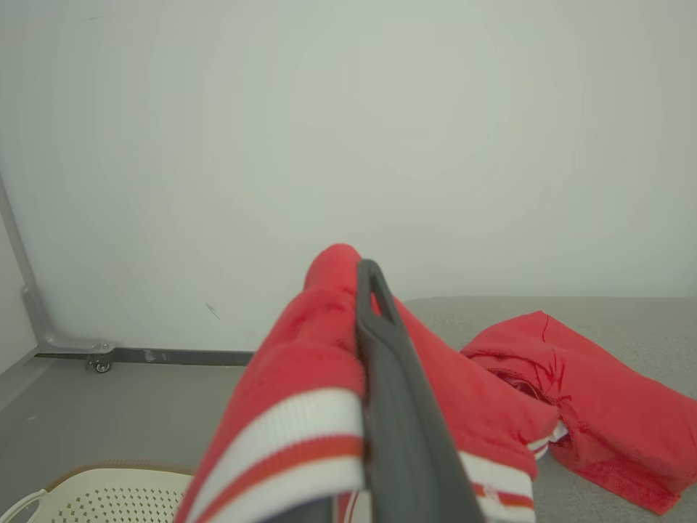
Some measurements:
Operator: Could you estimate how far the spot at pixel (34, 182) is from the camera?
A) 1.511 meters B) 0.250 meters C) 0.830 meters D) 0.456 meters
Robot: C) 0.830 meters
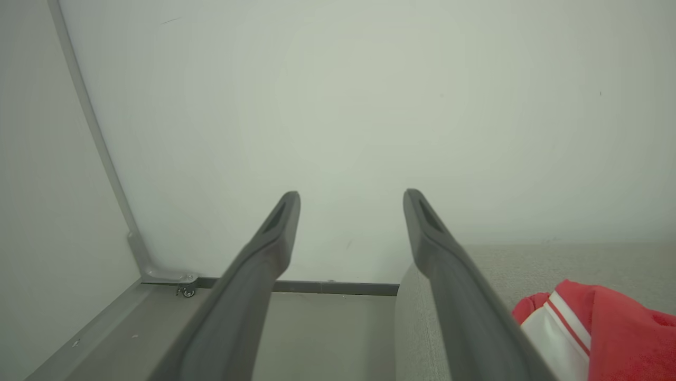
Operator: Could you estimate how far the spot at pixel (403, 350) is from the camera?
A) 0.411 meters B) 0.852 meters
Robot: A) 0.411 meters
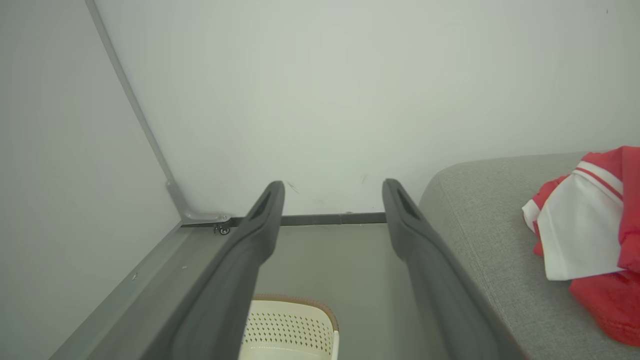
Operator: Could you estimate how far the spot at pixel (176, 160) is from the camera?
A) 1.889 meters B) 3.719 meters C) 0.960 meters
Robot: C) 0.960 meters
